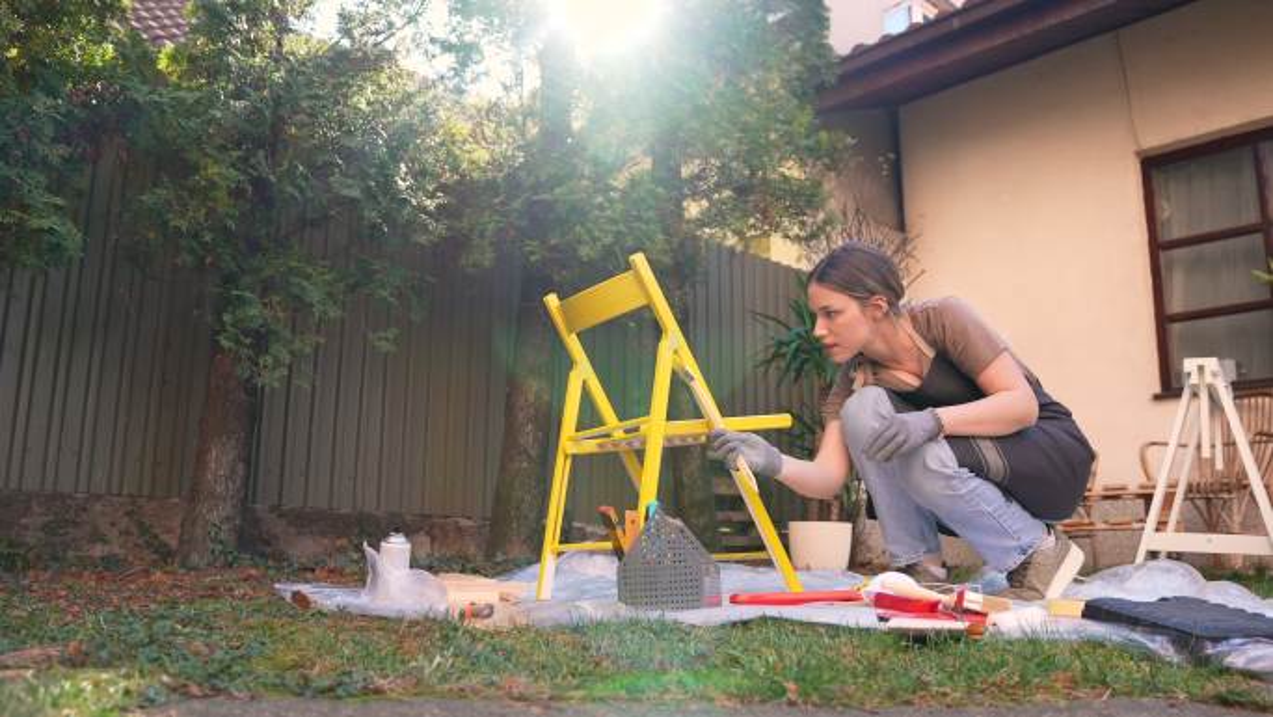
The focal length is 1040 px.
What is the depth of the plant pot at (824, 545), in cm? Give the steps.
Opposite edges: (788, 545), (852, 545)
Physical size parallel to the image plane ≈ 32.1 cm
Apparent size = 852 - 788 = 64 px
Depth = focal length * physical size / apparent size = 1040 * 32.1 / 64 = 521.6 cm
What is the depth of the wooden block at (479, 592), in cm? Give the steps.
Opposite edges: (443, 589), (533, 589)
Physical size parallel to the image plane ≈ 24.1 cm
Apparent size = 533 - 443 = 90 px
Depth = focal length * physical size / apparent size = 1040 * 24.1 / 90 = 278.5 cm
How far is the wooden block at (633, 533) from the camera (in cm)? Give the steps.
Opposite edges: (632, 509), (629, 551)
Physical size parallel to the image plane ≈ 12.2 cm
Apparent size = sqrt((632 - 629)^2 + (551 - 509)^2) = 42 px
Depth = focal length * physical size / apparent size = 1040 * 12.2 / 42 = 302.1 cm
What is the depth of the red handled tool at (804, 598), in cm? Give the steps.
Opposite edges: (729, 600), (861, 595)
Physical size parallel to the image plane ≈ 31.9 cm
Apparent size = sqrt((861 - 729)^2 + (600 - 595)^2) = 132 px
Depth = focal length * physical size / apparent size = 1040 * 31.9 / 132 = 251.3 cm
